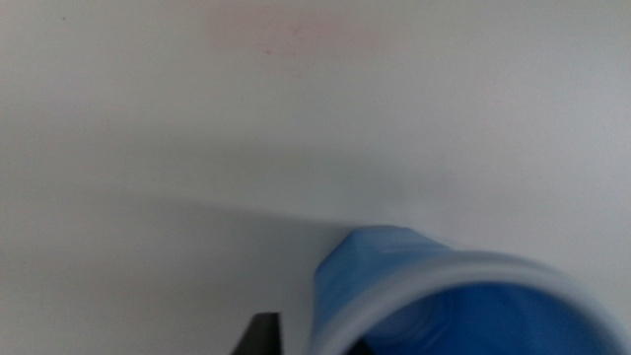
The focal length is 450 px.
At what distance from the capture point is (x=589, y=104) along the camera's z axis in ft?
0.50

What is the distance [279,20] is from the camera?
0.475 ft

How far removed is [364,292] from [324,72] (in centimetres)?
7.8

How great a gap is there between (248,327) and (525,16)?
0.422 feet

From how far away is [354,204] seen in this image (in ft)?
0.52

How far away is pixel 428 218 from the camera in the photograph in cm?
15.8

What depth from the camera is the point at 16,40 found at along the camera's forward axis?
0.14m

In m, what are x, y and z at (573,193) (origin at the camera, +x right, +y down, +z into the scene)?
(0.089, 0.005, 0.157)

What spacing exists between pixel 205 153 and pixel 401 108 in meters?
0.07

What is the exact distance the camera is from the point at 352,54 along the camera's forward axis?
147 mm

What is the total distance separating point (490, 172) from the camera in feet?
0.51

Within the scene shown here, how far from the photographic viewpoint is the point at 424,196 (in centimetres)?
15.6

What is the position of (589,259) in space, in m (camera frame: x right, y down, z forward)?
(0.097, 0.029, 0.162)

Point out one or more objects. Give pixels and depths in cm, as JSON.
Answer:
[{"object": "cup", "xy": [463, 296], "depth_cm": 16.3}]

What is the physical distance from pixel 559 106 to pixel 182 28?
0.13 meters
